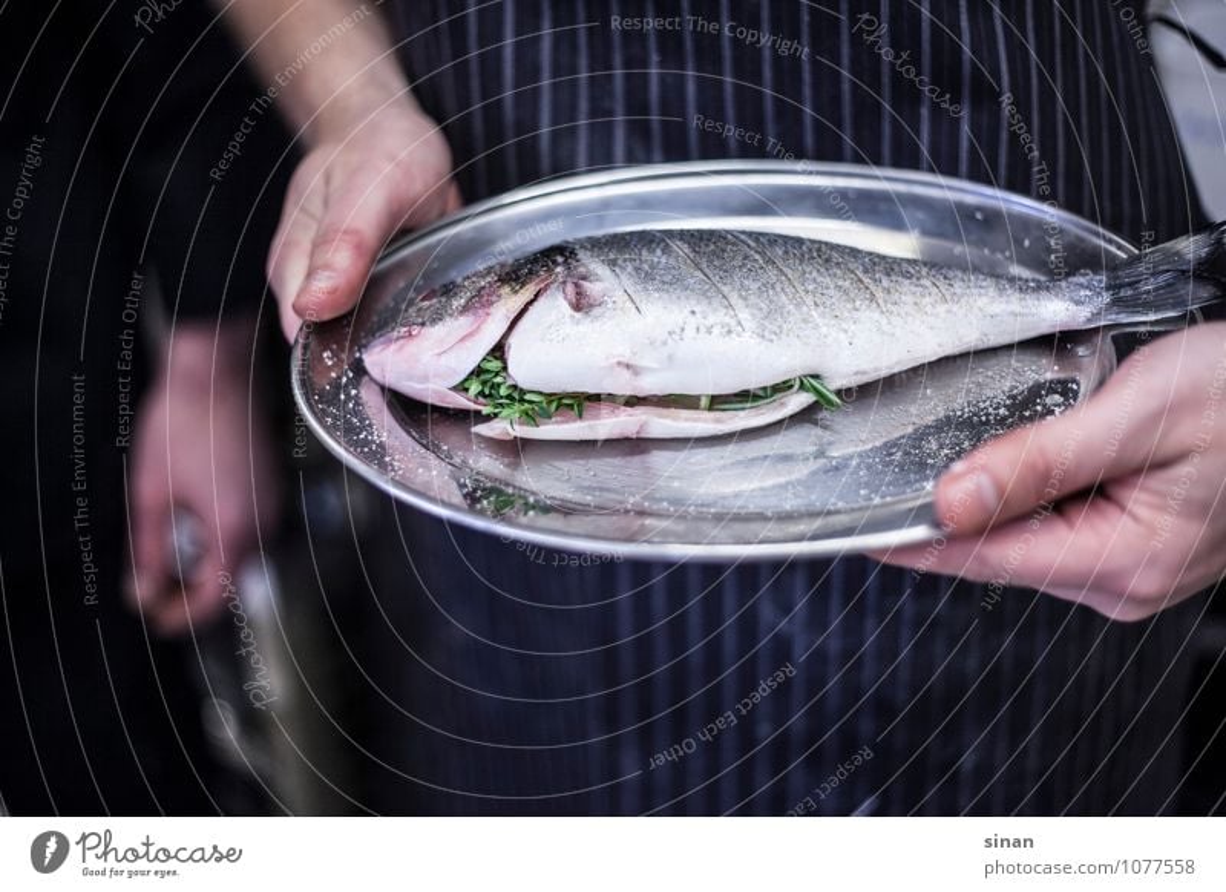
Operator: Next: overall length of the oval metal platter seen at (722, 474). In m, please.
Robot: 0.285 m.
